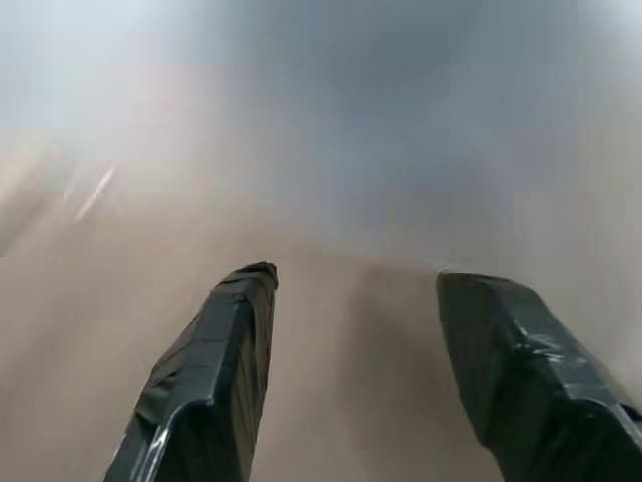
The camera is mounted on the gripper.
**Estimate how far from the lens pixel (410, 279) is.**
around 3.8 inches

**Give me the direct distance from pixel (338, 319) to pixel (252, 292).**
around 1.3 inches

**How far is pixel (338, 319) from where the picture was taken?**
around 3.9 inches

